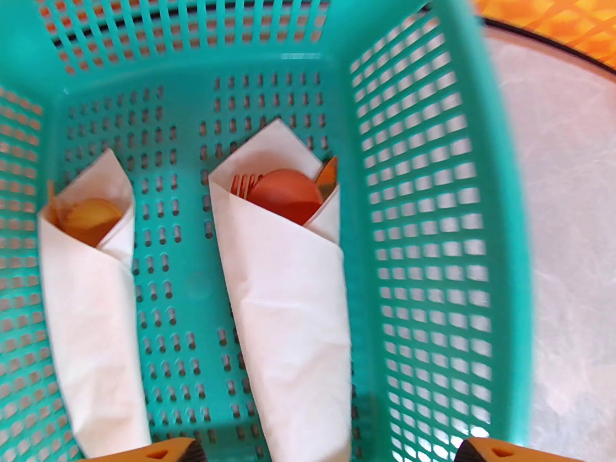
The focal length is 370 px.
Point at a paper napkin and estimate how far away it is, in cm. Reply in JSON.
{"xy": [290, 318], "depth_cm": 18.2}
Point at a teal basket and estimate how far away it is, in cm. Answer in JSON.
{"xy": [422, 252], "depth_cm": 17.4}
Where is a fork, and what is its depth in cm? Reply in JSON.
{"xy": [241, 184], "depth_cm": 19.3}
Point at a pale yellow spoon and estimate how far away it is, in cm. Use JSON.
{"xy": [88, 219], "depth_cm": 16.3}
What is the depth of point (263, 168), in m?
0.201
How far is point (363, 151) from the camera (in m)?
0.208
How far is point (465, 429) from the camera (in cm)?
15.4
